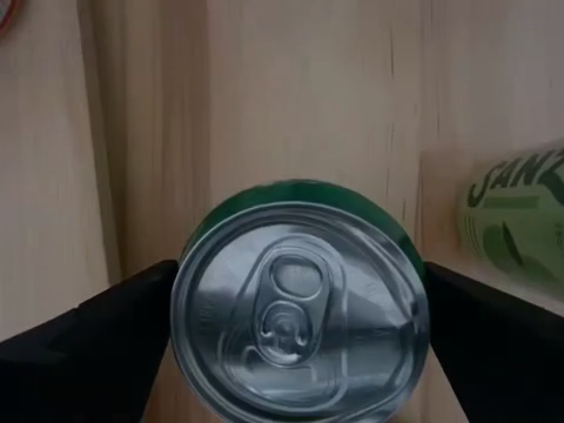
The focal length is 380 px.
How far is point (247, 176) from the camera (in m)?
0.20
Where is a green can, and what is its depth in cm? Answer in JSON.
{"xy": [549, 217], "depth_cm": 11.6}
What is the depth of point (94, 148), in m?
0.17
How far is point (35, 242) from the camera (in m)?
0.17
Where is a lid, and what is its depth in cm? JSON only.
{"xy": [301, 303], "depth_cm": 8.4}
